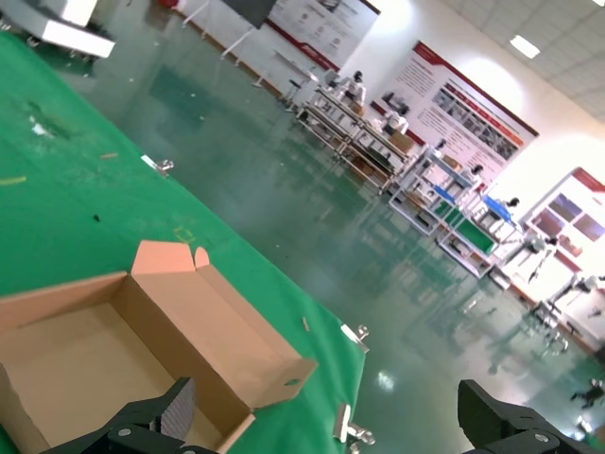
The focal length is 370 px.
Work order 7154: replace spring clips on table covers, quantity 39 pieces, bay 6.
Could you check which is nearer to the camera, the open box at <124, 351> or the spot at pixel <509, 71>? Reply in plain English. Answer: Should be the open box at <124, 351>.
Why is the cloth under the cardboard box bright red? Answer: The cloth under the cardboard box is green, not red.
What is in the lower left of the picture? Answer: It is an open cardboard box with nothing in it.
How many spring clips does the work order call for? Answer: The work order calls for 39 pieces.
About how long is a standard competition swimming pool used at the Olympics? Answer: An Olympic swimming pool is 50 metres long.
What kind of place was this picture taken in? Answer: A large indoor workshop or lab
